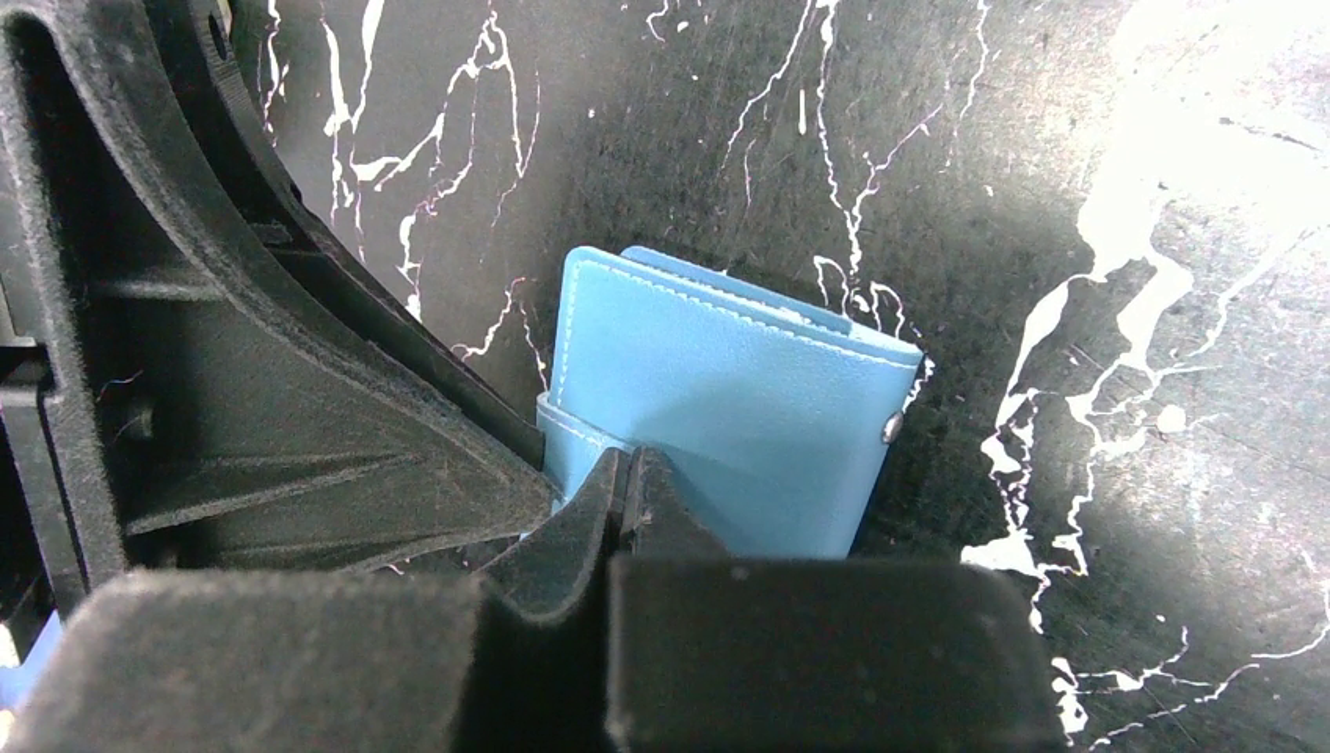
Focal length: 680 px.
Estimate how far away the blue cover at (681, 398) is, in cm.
14.5
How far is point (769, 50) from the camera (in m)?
0.140
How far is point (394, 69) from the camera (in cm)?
19.3
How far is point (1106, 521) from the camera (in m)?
0.125
